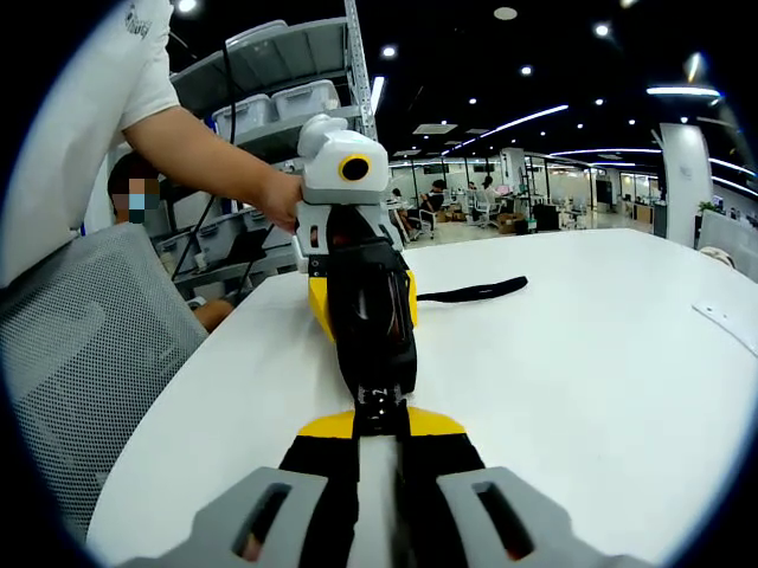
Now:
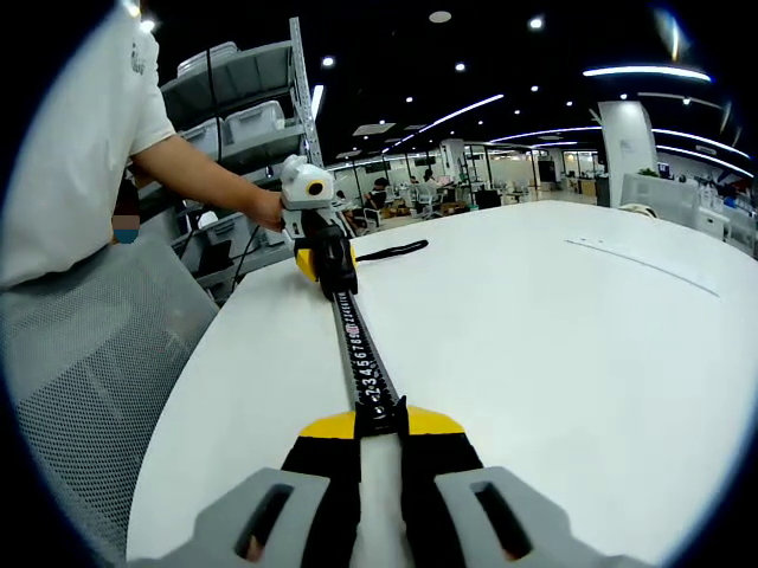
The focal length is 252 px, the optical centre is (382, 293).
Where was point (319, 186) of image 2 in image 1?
[362, 165]
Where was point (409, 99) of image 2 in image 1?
[472, 101]
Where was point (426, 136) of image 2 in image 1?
[487, 142]
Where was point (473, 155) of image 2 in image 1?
[532, 167]
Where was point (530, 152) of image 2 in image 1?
[588, 169]
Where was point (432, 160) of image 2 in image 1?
[491, 167]
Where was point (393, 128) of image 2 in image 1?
[455, 130]
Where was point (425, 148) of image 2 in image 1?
[485, 154]
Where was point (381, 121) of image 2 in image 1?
[443, 121]
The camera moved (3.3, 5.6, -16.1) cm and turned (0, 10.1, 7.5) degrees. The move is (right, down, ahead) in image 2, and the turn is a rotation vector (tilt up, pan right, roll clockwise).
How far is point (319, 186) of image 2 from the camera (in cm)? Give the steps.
In image 1: (362, 165)
Lens distortion: too large to triangulate
Depth by eye ≈ 34.2 cm
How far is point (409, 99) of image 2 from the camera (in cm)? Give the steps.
In image 1: (472, 101)
Lens distortion: too large to triangulate
Depth by eye ≈ 363.6 cm
